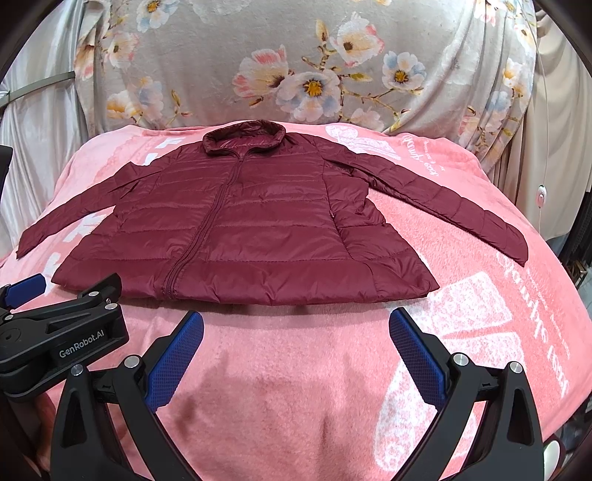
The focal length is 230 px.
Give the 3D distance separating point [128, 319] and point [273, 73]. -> approx. 28.3 inches
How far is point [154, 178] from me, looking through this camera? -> approx. 16.9 inches
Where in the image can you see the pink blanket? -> [463, 333]
